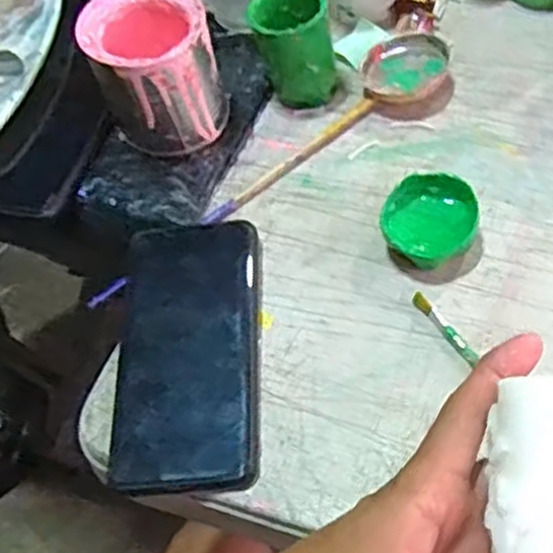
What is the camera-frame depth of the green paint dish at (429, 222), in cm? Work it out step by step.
Edge pixels: (379, 221), (479, 221)
True size parallel to the image plane ≈ 5.8 cm
Size in pixels = 479 - 379 = 100 px
Focal length ≈ 740 px
Depth = focal length * true size / size in pixels = 740 * 5.8 / 100 = 42.9 cm
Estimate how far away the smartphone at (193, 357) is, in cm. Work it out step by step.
Edge pixels: (187, 225), (183, 493)
True size parallel to the image plane ≈ 14.8 cm
Size in pixels = sqrt((187 - 183)^2 + (493 - 225)^2) = 268 px
Depth = focal length * true size / size in pixels = 740 * 14.8 / 268 = 40.9 cm
